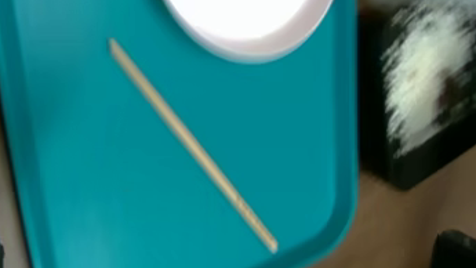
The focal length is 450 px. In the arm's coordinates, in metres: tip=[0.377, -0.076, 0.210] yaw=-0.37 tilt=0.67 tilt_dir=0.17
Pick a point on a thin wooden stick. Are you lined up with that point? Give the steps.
Thin wooden stick: at (178, 127)
Going straight down, the gripper lands at: (19, 105)
Offset right in the image ≈ 0.112 m
Offset up in the image ≈ -0.028 m
Image right, in the arm's axes = (cos(yaw), sin(yaw)) = (cos(-0.37), sin(-0.37)) = (0.932, -0.362)
Image up, in the arm's axes = (-sin(yaw), cos(yaw)) = (0.362, 0.932)
Move = offset right * image right + offset up * image up = 0.112 * (0.932, -0.362) + (-0.028) * (0.362, 0.932) = (0.094, -0.067) m
Target = tip + move = (0.377, -0.076) + (0.094, -0.067) = (0.471, -0.143) m
Length of the move = sqrt(0.094^2 + (-0.067)^2) = 0.115 m
Lined up (within 0.02 m)? 0.115 >= 0.02, so no
